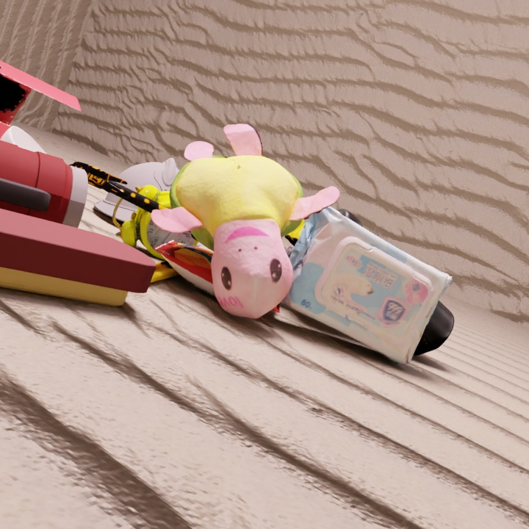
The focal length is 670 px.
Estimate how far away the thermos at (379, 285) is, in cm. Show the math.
Edge pixels: (293, 249), (452, 329)
Physical size across the view ≈ 21.4 cm
Size in pixels = √((452 - 293)² + (329 - 249)²) = 178 px
Distance = focal length × physical size / size in pixels = 670 × 21.4 / 178 = 80.6 cm
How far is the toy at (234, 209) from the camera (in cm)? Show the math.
Edge pixels: (171, 186), (293, 274)
Physical size across the view ≈ 15.5 cm
Size in pixels = √((293 - 171)² + (274 - 186)²) = 150 px
Distance = focal length × physical size / size in pixels = 670 × 15.5 / 150 = 69.2 cm
